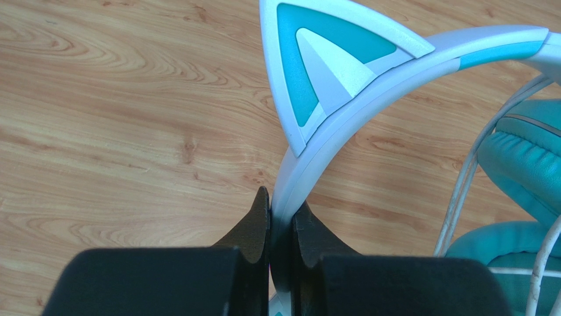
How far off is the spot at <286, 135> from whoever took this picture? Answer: ~3.7 inches
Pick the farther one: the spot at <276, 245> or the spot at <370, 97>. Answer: the spot at <276, 245>
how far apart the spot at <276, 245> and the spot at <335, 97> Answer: ~2.3 inches
